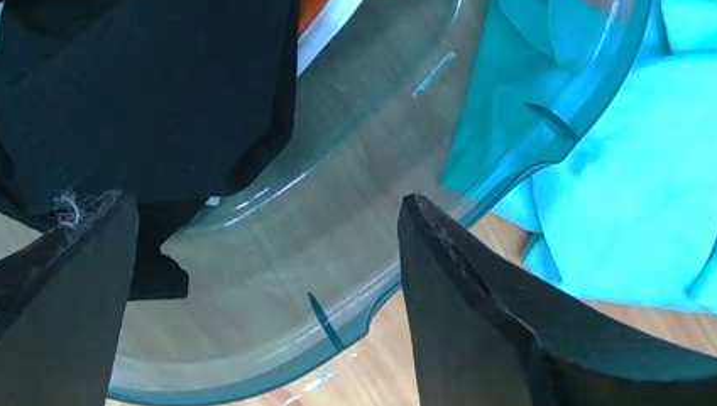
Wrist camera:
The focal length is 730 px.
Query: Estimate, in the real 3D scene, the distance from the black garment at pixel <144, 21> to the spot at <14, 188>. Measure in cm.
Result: 7.8 centimetres
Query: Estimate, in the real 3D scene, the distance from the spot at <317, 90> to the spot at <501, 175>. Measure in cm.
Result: 9.5 centimetres
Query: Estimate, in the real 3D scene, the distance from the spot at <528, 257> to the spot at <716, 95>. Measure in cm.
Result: 10.2 centimetres
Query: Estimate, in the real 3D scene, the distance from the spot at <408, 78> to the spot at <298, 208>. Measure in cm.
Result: 7.3 centimetres
